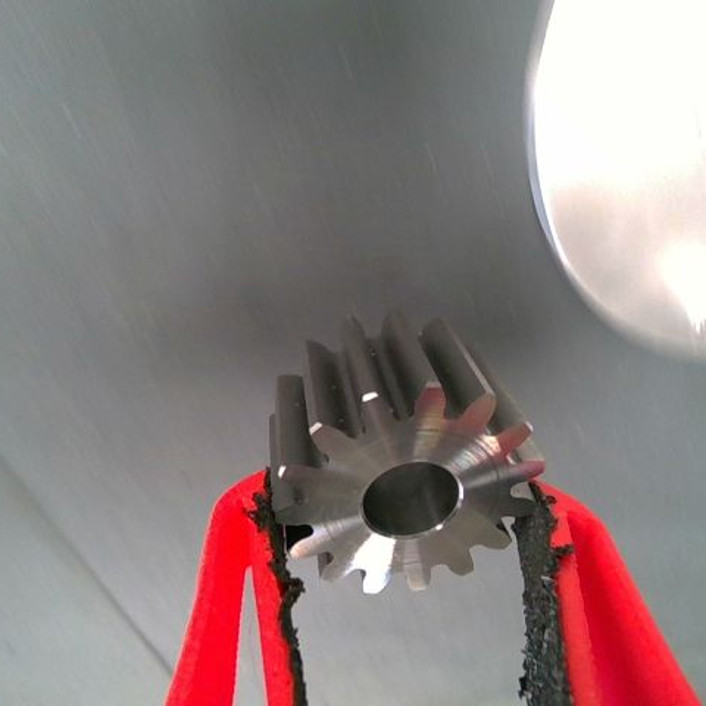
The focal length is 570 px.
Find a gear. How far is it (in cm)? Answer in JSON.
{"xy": [394, 464], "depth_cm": 8.3}
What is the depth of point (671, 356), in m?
0.162
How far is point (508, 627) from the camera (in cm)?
22.4
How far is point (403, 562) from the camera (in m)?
0.092
